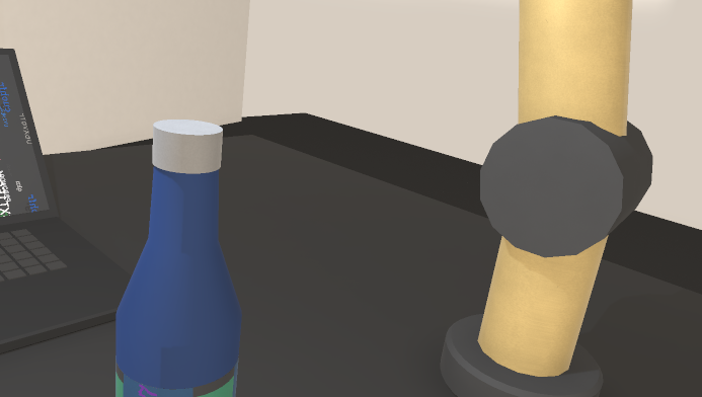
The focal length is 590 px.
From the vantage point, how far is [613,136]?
410 mm

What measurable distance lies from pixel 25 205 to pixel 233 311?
1.659ft

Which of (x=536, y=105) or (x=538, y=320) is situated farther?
(x=538, y=320)

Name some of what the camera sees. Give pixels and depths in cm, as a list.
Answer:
- bottle (179, 307): 26.0 cm

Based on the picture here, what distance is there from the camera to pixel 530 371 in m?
0.464

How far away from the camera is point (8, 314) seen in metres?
0.483

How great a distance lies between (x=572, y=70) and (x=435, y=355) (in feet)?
0.903

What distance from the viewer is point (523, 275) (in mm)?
449

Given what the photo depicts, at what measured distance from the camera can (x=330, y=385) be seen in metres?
0.474

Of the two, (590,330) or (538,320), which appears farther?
(590,330)

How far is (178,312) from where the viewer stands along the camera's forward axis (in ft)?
0.852

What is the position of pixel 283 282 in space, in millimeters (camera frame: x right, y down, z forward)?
(-74, 91, 635)

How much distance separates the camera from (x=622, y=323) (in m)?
0.652

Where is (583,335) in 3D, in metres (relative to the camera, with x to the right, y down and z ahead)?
(0.240, 0.142, 0.613)

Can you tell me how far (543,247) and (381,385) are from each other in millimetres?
174

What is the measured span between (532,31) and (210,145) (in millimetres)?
267

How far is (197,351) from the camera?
26.4cm
